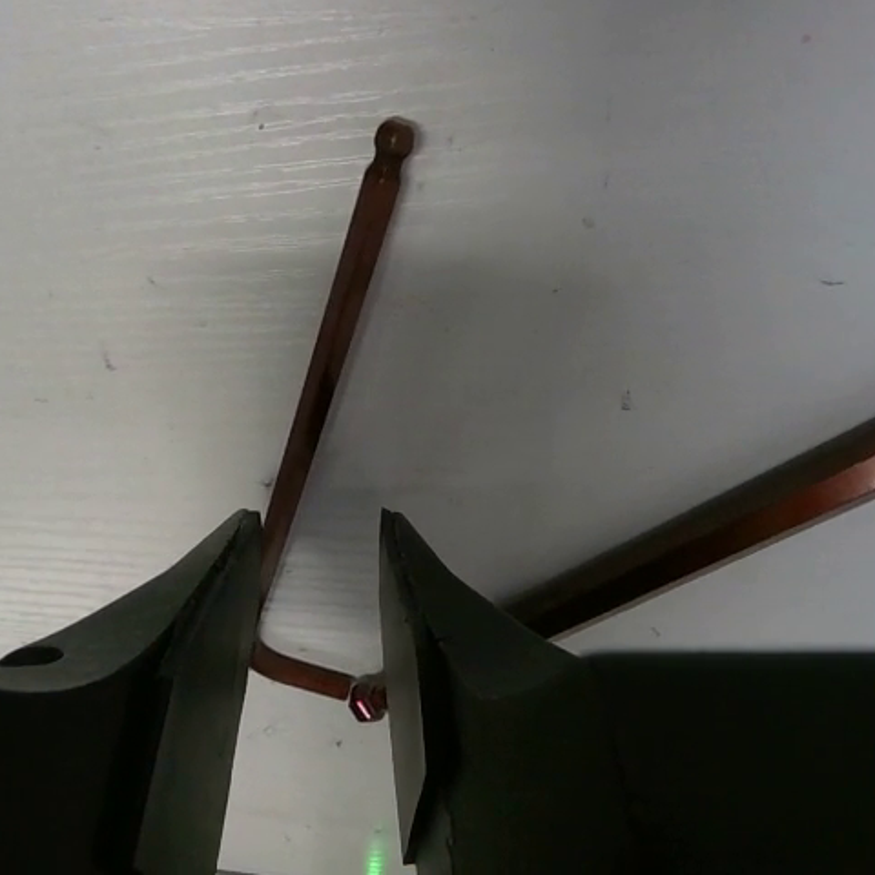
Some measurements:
Prompt: Tell me how far the end effector's fingertips are from the reddish-brown hex key near (339,329). No need to be exact.
Response: 0.04 m

